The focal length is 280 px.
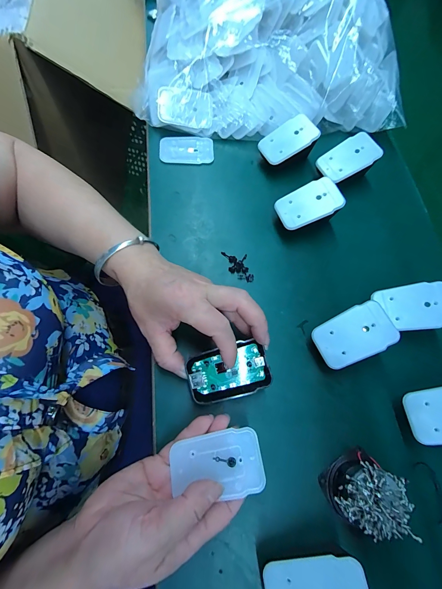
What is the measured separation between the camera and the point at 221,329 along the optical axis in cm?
21.5

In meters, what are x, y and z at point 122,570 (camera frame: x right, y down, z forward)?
(-0.058, 0.163, 0.164)

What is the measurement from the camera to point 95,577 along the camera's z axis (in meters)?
0.166

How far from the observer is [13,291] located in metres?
0.210

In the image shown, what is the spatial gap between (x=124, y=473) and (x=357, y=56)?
51.2 cm

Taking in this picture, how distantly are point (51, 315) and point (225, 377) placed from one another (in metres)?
0.159

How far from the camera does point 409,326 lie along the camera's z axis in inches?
10.62

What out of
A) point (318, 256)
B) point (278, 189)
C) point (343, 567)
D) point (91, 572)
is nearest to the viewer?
point (91, 572)

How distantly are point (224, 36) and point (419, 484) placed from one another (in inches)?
20.52

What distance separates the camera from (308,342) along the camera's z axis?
0.289 metres

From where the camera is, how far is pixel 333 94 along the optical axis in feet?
1.184

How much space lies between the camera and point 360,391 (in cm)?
27.2

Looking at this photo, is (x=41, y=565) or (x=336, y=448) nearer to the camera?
(x=41, y=565)

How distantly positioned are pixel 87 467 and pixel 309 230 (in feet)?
1.142

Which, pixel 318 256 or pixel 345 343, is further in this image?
pixel 318 256

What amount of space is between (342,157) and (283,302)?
0.655 feet

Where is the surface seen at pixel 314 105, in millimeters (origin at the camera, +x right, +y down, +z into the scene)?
(125, -252, 368)

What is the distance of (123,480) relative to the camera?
0.212 metres

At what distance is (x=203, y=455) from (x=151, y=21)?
64.8 centimetres

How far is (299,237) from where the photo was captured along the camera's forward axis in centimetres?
33.8

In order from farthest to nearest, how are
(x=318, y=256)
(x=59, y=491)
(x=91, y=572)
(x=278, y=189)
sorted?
(x=278, y=189) > (x=318, y=256) > (x=59, y=491) > (x=91, y=572)

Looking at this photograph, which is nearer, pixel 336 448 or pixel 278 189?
pixel 336 448

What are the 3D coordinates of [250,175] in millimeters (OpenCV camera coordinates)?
(40, -160, 374)
